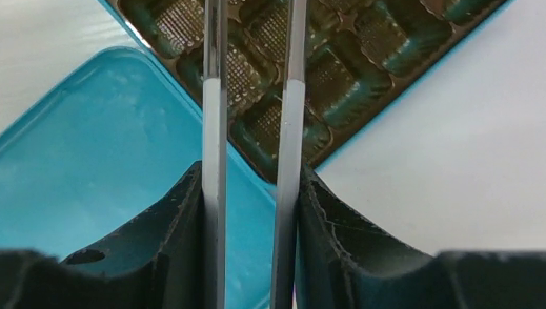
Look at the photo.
<question>Could you estimate how much farther the point at (488, 117) is from the camera than the point at (284, 162)?</question>
<answer>7.2 in.</answer>
<question>I want to know how far the point at (7, 189) is from the camera.</question>
<answer>10.7 in.</answer>
<question>What's the depth of the point at (37, 45) in this frame?</question>
<answer>10.5 in.</answer>
<question>How far into the scene is the point at (461, 178), counting from the camera?</question>
<answer>11.9 in.</answer>
<question>Checking: how far is the point at (376, 9) from my camera right now?</question>
<answer>10.9 in.</answer>
<question>does the camera sit more than 20 in from the point at (399, 34)
True or false?</question>
<answer>False.</answer>
<question>What is the Euclidean distance between the point at (284, 162) and the point at (461, 178)?</question>
<answer>8.7 in.</answer>
<question>Measure the point at (37, 45) to the point at (7, 189), straight line.</question>
<answer>3.5 in.</answer>
